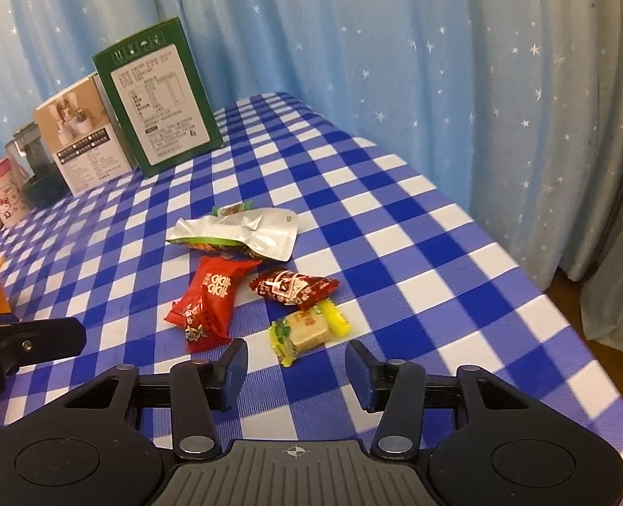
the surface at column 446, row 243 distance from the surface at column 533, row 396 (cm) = 13
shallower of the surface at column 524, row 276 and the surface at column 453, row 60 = surface at column 524, row 276
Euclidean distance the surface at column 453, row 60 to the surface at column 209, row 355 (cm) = 83
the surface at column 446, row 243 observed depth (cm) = 23
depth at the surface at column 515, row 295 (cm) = 18
